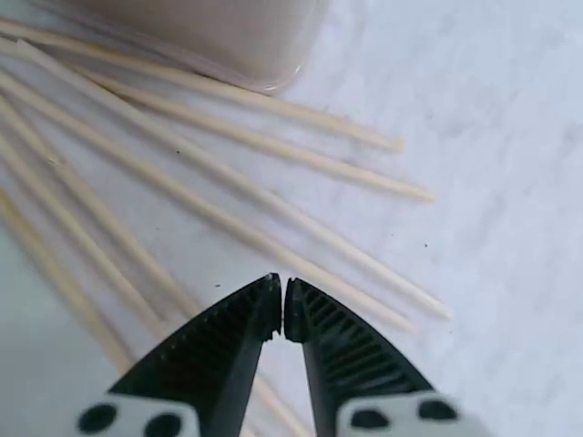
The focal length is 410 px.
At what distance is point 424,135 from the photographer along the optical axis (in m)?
0.21

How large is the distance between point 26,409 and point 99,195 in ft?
0.30

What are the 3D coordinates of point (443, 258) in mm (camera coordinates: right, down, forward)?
(77, 22, 203)

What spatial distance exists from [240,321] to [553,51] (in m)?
0.23

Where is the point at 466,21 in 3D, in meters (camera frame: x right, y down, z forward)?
(0.094, -0.100, 0.217)

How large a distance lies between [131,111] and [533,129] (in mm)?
202

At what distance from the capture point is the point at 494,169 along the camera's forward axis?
21.2cm

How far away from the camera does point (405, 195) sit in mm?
204

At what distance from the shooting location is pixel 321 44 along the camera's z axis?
0.667 ft

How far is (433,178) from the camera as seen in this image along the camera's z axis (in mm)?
206

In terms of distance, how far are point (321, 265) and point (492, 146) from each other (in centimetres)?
10.9

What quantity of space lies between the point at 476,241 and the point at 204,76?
155 millimetres

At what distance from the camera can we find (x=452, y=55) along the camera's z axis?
214mm

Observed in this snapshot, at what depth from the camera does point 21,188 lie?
178 millimetres

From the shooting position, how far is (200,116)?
192mm

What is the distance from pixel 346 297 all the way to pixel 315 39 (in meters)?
0.12

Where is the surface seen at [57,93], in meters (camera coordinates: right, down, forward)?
(-0.101, -0.053, 0.183)

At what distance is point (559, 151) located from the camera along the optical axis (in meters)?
0.22
